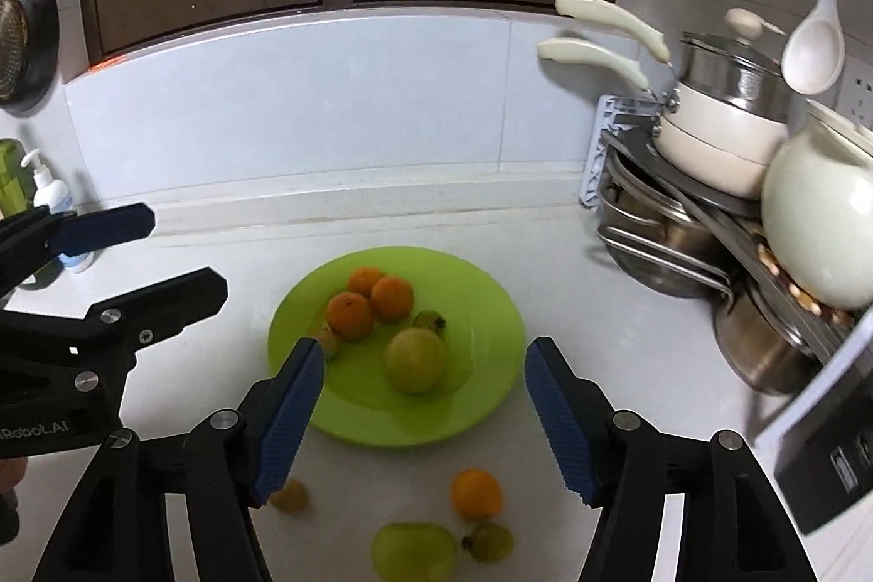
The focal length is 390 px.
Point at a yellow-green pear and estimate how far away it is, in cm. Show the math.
Pixel: (415, 360)
Endpoints: (385, 361), (446, 361)
Size in the image = 446 − 385 = 61 px
Physical size ≈ 4.6 cm
Distance from the camera = focal length × physical size / size in the image = 390 × 4.6 / 61 = 29.4 cm
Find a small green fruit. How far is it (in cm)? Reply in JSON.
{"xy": [490, 542], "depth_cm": 17.8}
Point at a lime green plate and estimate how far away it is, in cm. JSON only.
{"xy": [470, 284], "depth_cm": 37.6}
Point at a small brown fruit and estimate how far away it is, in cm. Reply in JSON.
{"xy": [291, 496], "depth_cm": 19.9}
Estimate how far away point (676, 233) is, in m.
0.335
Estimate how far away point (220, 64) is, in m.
0.364
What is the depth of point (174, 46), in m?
0.342
